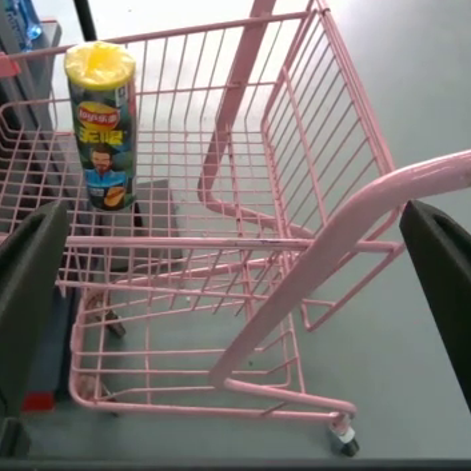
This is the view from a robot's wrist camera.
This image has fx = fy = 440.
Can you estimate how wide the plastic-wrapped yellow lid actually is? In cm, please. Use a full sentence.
A grasp on the plastic-wrapped yellow lid requires a jaw opening of about 6.2 cm.
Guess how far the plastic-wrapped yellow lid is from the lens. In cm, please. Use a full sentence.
The range from the camera to the plastic-wrapped yellow lid is 39.7 cm.
